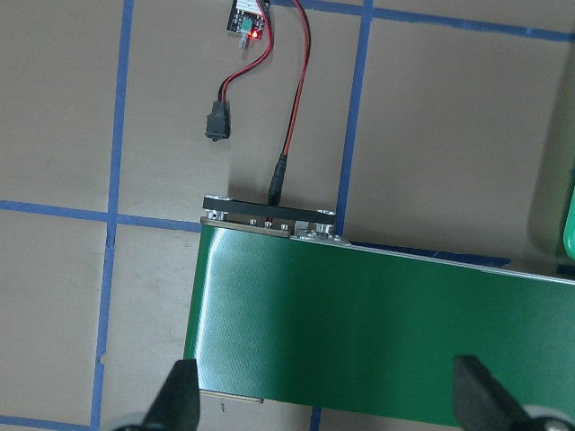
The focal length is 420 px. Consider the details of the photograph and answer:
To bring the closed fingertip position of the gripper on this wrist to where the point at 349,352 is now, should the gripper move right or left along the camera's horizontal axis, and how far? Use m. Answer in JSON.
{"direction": "right", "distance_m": 0.041}

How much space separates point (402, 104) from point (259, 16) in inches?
6.62

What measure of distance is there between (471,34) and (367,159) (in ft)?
0.535

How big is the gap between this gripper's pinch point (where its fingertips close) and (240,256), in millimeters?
216

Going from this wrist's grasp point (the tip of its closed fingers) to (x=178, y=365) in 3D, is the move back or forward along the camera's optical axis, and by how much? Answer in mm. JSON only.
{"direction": "back", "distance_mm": 19}

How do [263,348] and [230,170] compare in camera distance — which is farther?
[230,170]

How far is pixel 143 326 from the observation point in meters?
0.447

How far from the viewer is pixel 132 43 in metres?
0.422

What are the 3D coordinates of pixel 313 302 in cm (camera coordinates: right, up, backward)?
(2.1, -7.6, -37.0)

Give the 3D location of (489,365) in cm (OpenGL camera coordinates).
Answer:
(17.8, -13.3, -37.3)

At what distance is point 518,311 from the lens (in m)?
0.369

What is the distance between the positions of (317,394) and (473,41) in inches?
14.87

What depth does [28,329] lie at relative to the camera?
448mm

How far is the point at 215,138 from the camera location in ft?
1.394

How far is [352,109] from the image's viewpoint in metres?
0.428

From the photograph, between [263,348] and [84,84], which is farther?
[84,84]

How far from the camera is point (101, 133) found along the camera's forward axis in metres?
0.430

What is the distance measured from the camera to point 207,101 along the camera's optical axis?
1.400ft

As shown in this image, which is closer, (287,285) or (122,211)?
(287,285)

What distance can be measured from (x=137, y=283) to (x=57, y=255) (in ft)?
0.296

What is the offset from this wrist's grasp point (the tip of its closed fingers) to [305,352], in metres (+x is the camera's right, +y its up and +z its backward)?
(0.002, -0.064, -0.212)

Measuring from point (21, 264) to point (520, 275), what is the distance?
49.5 cm

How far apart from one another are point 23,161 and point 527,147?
0.523m

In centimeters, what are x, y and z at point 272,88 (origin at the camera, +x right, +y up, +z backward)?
(-1.8, 13.2, -42.6)

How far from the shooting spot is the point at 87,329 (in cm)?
44.8
